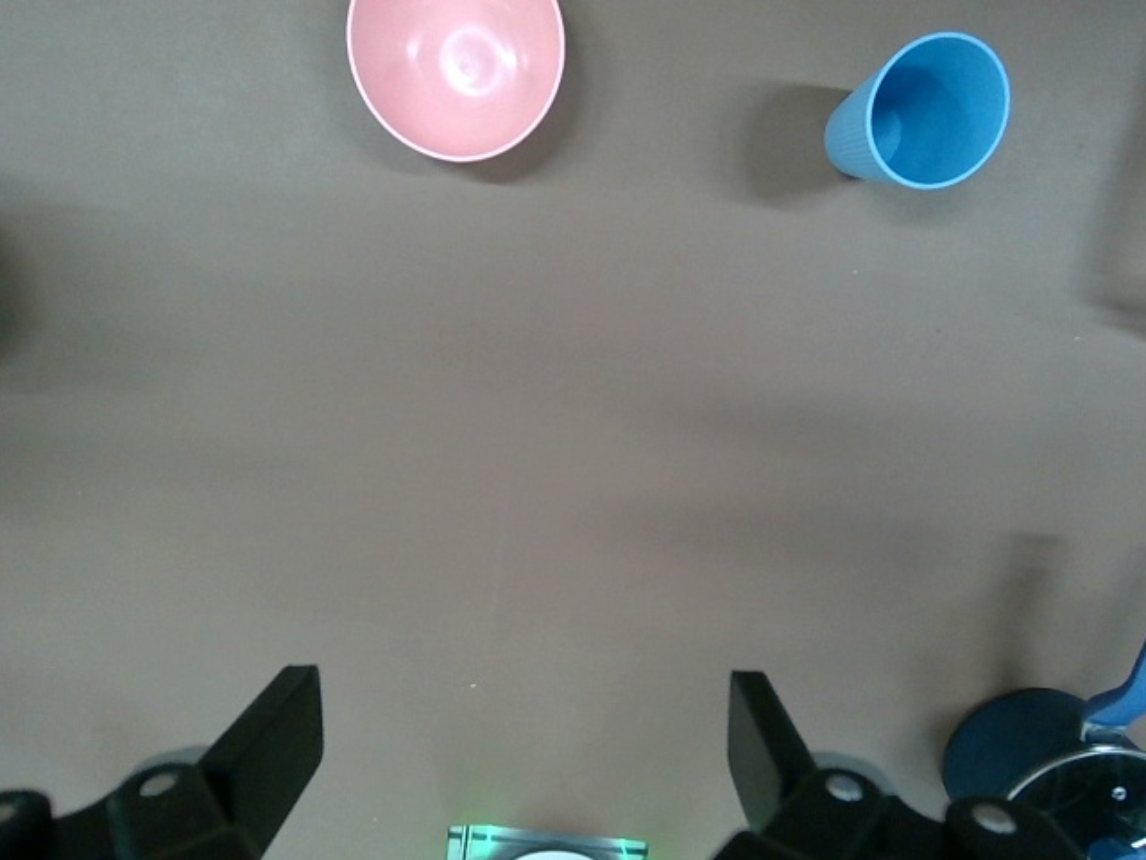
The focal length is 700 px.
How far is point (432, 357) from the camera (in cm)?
53.3
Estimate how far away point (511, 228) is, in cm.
50.7
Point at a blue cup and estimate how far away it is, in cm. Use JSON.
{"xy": [924, 120], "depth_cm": 45.9}
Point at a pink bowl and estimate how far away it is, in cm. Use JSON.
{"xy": [459, 76], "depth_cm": 46.7}
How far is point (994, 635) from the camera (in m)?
0.61
